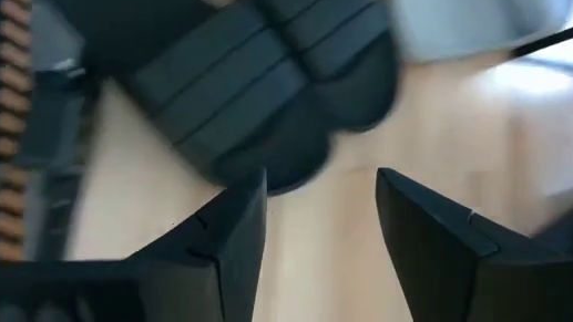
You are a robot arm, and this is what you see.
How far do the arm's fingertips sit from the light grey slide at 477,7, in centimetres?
About 34.9 cm straight-line.
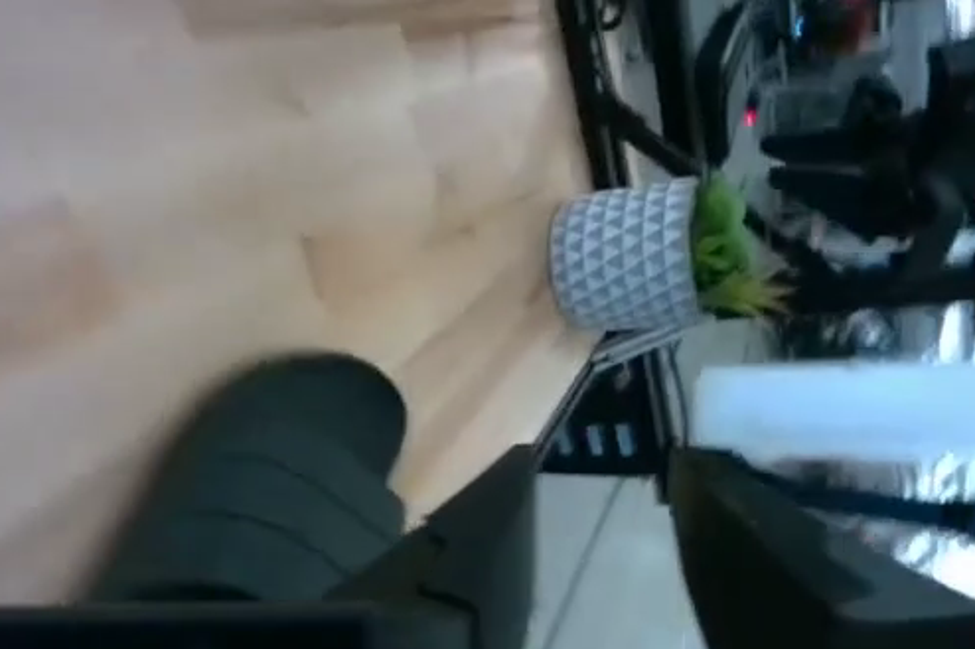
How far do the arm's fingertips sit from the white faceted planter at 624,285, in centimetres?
About 41.7 cm straight-line.
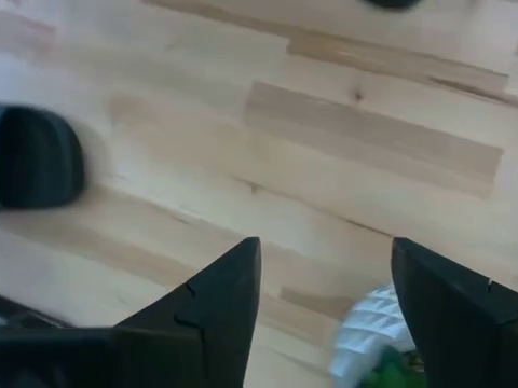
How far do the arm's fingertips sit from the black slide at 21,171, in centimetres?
About 34.1 cm straight-line.
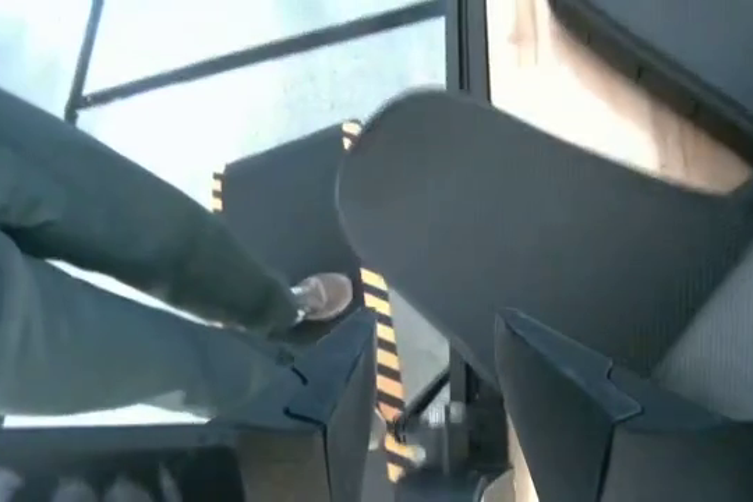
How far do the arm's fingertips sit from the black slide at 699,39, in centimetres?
About 15.6 cm straight-line.
